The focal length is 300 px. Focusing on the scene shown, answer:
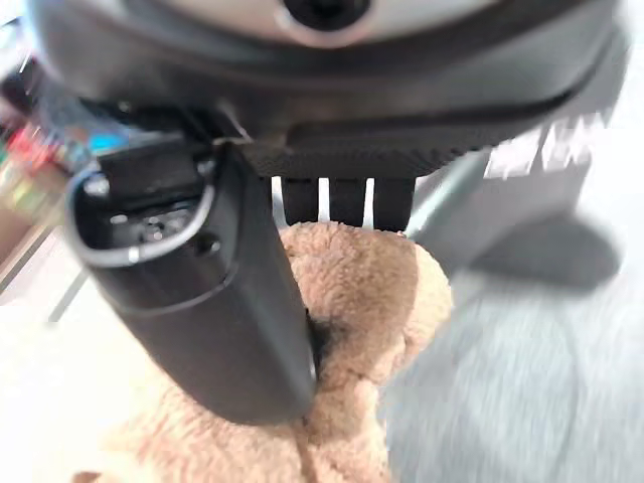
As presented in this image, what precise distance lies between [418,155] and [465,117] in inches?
0.67

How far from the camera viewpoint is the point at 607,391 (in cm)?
36.0

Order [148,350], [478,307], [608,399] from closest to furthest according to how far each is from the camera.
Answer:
[148,350] → [608,399] → [478,307]

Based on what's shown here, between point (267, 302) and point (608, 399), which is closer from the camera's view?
point (267, 302)

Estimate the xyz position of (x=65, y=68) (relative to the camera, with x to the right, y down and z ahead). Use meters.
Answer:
(-0.041, -0.029, 0.048)

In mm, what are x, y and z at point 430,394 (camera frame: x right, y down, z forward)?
(162, 216, 452)

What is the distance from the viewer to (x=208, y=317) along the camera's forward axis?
0.067 metres

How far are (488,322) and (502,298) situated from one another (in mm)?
44

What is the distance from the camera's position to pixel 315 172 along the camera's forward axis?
9.3 cm

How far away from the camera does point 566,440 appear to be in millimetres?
362

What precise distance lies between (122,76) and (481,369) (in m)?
0.511

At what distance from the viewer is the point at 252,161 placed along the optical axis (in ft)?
0.281

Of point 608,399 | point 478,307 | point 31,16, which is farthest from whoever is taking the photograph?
point 478,307

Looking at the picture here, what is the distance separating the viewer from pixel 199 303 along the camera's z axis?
64mm

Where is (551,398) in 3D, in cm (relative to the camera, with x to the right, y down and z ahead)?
(29.5, 19.0, 38.6)

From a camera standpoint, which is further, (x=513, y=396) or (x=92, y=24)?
(x=513, y=396)

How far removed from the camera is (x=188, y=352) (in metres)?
0.073

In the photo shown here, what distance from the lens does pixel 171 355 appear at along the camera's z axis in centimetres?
7.3

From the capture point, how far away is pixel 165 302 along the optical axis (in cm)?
6.0

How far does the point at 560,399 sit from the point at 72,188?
0.518m

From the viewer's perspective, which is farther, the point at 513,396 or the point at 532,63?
the point at 513,396

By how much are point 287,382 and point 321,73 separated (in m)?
0.078

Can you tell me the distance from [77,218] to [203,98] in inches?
1.39
